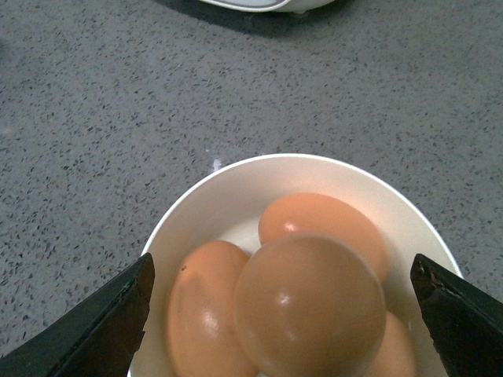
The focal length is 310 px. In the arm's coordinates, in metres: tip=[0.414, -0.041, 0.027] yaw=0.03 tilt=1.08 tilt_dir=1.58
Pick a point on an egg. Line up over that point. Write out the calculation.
Egg: at (310, 309)
Spot straight below the gripper: (276, 262)
Offset right in the image ≈ 0.005 m
Offset up in the image ≈ -0.018 m
Image right, in the arm's axes = (cos(yaw), sin(yaw)) = (cos(0.03), sin(0.03)) = (1.000, 0.030)
Image up, in the arm's axes = (-sin(yaw), cos(yaw)) = (-0.030, 1.000)
Move = offset right × image right + offset up × image up = 0.005 × (1.000, 0.030) + (-0.018) × (-0.030, 1.000) = (0.006, -0.018) m
Target = tip + move = (0.414, -0.041) + (0.006, -0.018) = (0.420, -0.059) m
Distance to move = √(0.006² + (-0.018)²) = 0.019 m
Lined up to begin with (within 0.02 m)? 0.019 < 0.02, so yes
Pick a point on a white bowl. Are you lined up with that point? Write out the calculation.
White bowl: at (222, 208)
Spot straight below the gripper: (276, 262)
Offset right in the image ≈ -0.020 m
Offset up in the image ≈ 0.033 m
Image right, in the arm's axes = (cos(yaw), sin(yaw)) = (cos(0.03), sin(0.03)) = (1.000, 0.030)
Image up, in the arm's axes = (-sin(yaw), cos(yaw)) = (-0.030, 1.000)
Move = offset right × image right + offset up × image up = -0.020 × (1.000, 0.030) + 0.033 × (-0.030, 1.000) = (-0.021, 0.032) m
Target = tip + move = (0.414, -0.041) + (-0.021, 0.032) = (0.393, -0.009) m
Distance to move = √((-0.021)² + 0.032²) = 0.038 m
Lined up (within 0.02 m)? 0.038 ≥ 0.02, so no
